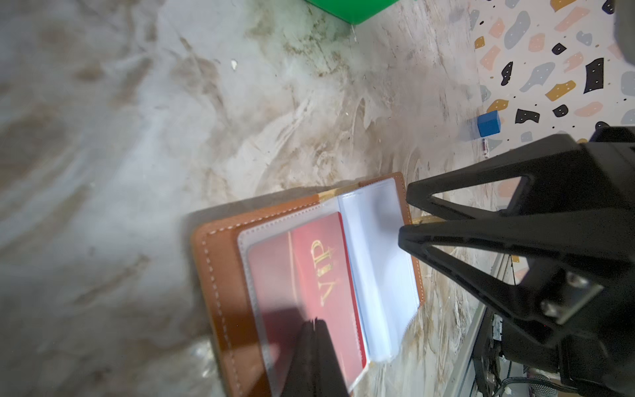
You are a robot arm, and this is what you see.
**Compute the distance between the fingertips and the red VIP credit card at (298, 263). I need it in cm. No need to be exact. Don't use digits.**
Three centimetres

